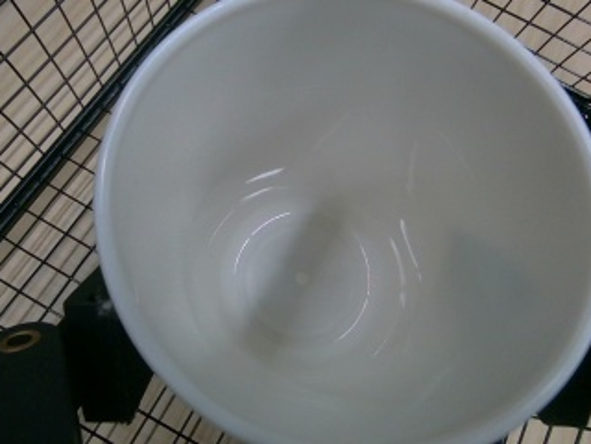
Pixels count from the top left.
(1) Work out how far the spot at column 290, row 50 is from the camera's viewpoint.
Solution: 69 mm
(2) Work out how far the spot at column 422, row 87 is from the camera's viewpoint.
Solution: 74 mm
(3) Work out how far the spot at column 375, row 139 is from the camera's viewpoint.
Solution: 90 mm
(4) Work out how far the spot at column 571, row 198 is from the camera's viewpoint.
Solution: 59 mm
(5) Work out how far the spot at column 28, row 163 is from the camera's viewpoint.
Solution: 164 mm
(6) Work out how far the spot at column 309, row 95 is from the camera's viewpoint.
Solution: 81 mm
